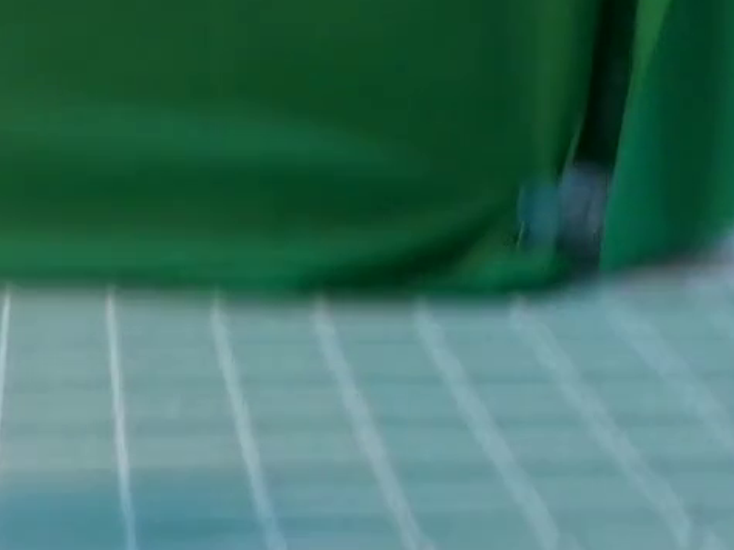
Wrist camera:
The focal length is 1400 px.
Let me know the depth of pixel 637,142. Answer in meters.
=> Around 0.688 m.
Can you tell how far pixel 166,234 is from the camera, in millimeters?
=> It's roughly 656 mm from the lens.
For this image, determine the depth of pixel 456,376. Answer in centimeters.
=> Looks like 59.3 cm.
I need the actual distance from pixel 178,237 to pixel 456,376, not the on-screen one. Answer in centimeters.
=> ~15.4 cm
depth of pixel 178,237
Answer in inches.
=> Roughly 25.9 in from the viewpoint.
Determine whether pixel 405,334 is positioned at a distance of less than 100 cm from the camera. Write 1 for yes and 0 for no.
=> 1
